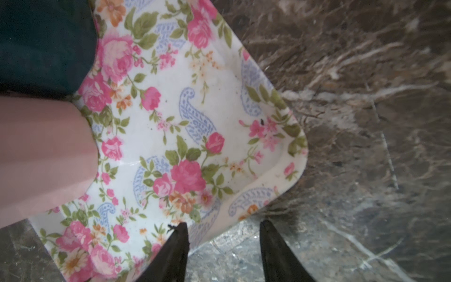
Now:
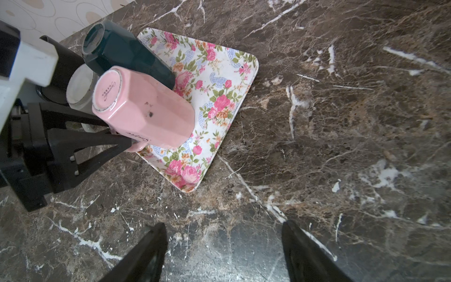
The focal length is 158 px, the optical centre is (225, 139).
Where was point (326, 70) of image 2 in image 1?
out of view
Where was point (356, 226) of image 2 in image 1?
out of view
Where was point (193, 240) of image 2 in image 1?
out of view
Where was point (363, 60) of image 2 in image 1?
out of view
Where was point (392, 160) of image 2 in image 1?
out of view
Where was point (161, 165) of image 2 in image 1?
hidden
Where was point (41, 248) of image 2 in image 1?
out of view
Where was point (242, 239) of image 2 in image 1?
out of view
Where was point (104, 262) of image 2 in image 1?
out of view
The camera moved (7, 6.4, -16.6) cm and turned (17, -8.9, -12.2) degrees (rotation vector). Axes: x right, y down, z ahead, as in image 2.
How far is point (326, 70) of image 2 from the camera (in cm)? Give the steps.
Same point in image 1: out of view, so can't triangulate
Depth by eye ≈ 20.6 cm
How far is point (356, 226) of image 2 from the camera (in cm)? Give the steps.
Same point in image 1: out of view, so can't triangulate
Depth by eye ≈ 16.2 cm
